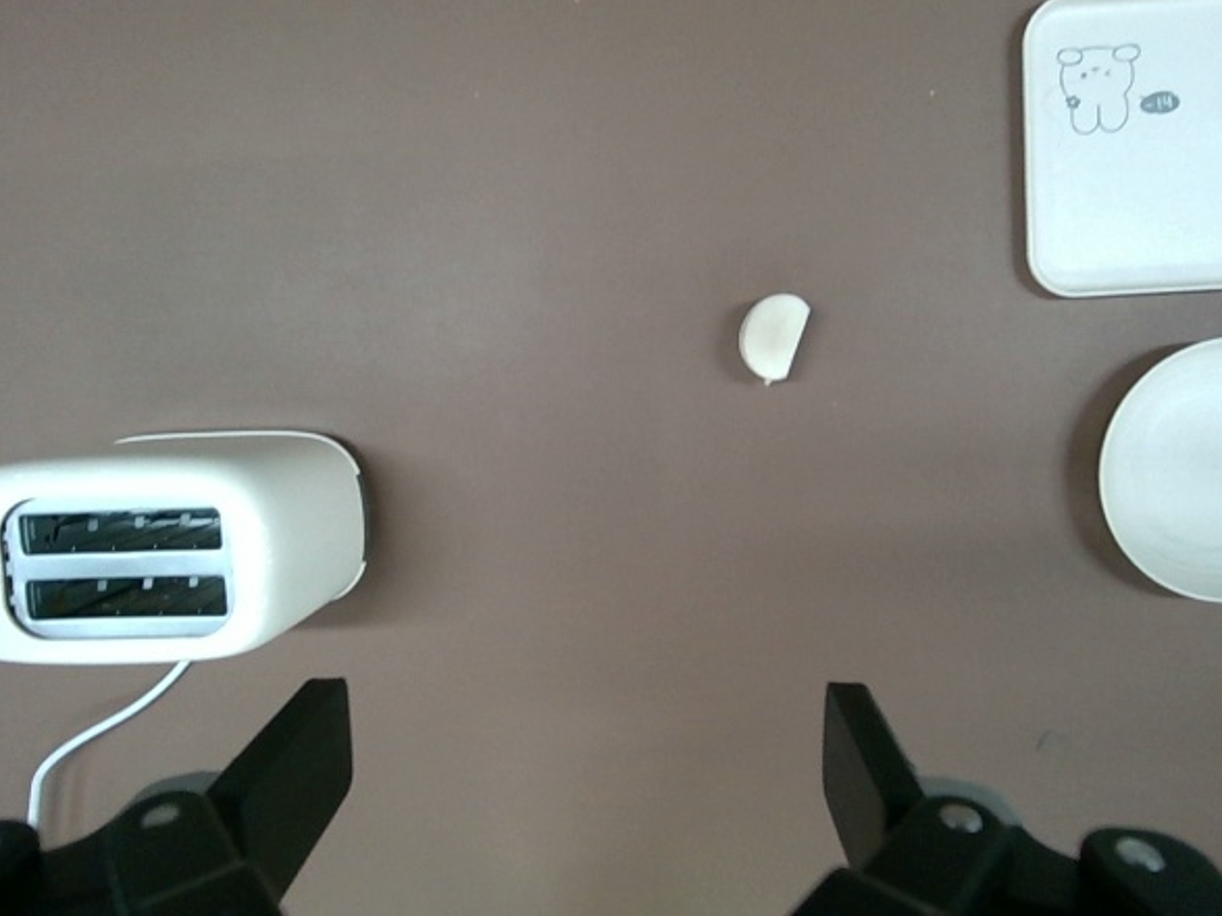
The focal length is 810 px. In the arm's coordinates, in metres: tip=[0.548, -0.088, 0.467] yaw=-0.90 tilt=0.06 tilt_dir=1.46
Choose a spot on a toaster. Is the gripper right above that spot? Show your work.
Toaster: at (165, 552)
Going straight down, the gripper lands at: (651, 478)
Error right in the image: about -0.301 m
Error up in the image: about -0.028 m
Image right, in the arm's axes = (cos(yaw), sin(yaw)) = (cos(-0.90), sin(-0.90)) = (0.622, -0.783)
Image up, in the arm's axes = (-sin(yaw), cos(yaw)) = (0.783, 0.622)
Move = error right * image right + error up * image up = -0.301 * (0.622, -0.783) + (-0.028) * (0.783, 0.622) = (-0.209, 0.218) m
New position = tip + move = (0.548, -0.088) + (-0.209, 0.218) = (0.339, 0.130) m
Distance to move = sqrt((-0.209)^2 + 0.218^2) = 0.302 m
Lined up (within 0.02 m)? 0.302 >= 0.02, so no
